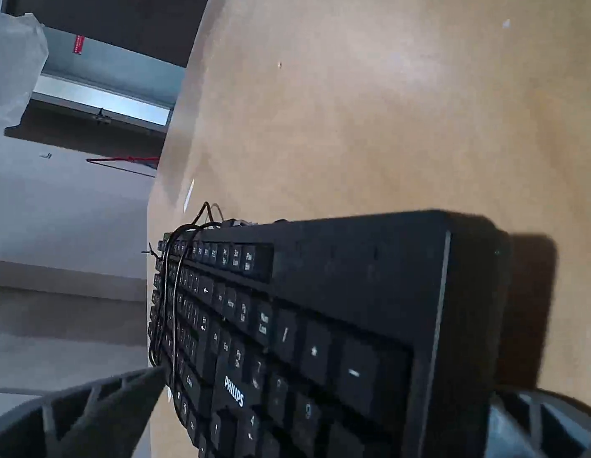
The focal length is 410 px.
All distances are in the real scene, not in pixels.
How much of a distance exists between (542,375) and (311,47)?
0.224 metres

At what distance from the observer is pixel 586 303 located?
0.273 feet

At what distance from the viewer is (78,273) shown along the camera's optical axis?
2097 millimetres

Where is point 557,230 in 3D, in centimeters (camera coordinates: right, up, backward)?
(6.4, 0.0, -9.4)

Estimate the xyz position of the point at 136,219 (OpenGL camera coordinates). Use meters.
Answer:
(-1.068, 0.077, -2.678)

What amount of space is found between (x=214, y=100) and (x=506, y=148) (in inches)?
15.96

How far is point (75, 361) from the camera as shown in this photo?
184.6 cm

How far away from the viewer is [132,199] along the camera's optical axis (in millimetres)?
2843

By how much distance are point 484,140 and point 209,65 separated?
1.583 ft

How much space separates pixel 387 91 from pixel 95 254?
240.1 centimetres

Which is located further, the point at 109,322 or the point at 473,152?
the point at 109,322

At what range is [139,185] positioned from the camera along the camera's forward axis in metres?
3.425

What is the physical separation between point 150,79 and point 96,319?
4.370 m

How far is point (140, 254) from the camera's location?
2.406m

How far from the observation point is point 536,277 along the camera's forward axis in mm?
96

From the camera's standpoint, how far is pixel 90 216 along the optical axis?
251.5cm

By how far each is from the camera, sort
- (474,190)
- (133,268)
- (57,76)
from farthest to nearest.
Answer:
(57,76)
(133,268)
(474,190)

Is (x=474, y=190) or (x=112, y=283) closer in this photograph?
(x=474, y=190)

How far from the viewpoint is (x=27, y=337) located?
1.835 m

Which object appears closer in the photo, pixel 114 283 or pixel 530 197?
pixel 530 197

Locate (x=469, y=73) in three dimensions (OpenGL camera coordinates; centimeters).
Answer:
(5.7, 5.2, -13.0)

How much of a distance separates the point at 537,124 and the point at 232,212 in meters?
0.248

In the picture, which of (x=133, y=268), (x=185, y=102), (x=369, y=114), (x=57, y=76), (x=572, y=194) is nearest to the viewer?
(x=572, y=194)
